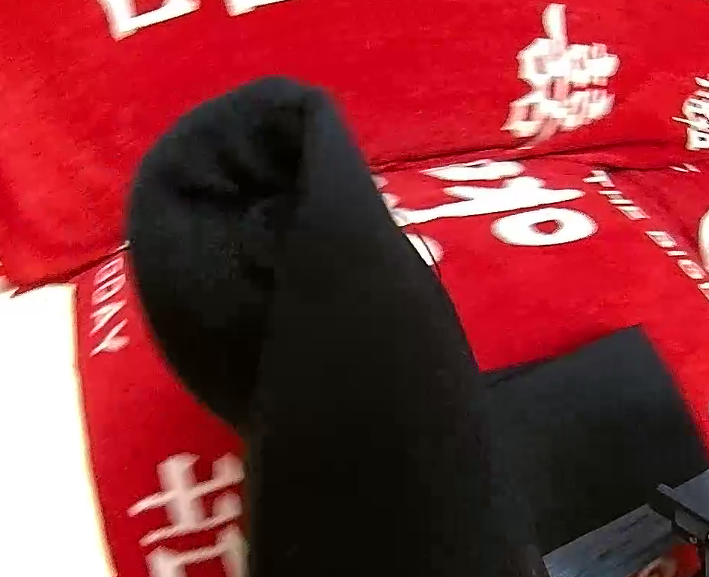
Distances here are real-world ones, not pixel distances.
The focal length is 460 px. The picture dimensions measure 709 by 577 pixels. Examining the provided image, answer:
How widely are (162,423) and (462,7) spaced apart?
18.78 inches

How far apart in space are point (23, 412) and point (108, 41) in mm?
337

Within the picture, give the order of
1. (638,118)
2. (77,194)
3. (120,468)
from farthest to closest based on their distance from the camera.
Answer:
(638,118) > (77,194) > (120,468)

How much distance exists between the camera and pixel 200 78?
38.5 cm

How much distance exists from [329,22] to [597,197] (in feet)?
1.23

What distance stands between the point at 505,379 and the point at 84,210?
428 mm

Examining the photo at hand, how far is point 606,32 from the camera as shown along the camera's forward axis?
47.1cm

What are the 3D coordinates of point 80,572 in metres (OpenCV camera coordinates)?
(-0.210, 0.189, 0.251)

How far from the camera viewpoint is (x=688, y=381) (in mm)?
338

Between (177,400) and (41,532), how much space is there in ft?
0.53

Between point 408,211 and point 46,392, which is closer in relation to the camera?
point 46,392

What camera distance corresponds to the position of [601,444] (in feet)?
0.90

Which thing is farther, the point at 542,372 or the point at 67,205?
the point at 67,205

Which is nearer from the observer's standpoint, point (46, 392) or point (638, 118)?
point (46, 392)

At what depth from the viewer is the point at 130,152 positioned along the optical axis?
1.315 feet

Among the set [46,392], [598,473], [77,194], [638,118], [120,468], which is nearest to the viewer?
[598,473]

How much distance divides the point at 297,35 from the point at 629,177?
1.582ft

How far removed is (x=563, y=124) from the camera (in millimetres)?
532

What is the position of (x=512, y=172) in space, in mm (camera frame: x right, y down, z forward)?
(190, -151, 545)

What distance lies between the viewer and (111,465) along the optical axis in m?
0.30

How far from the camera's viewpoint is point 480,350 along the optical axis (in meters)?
0.36

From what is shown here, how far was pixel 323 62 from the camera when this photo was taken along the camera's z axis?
0.41 meters

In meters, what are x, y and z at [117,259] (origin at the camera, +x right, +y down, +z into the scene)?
(-0.262, -0.042, 0.470)
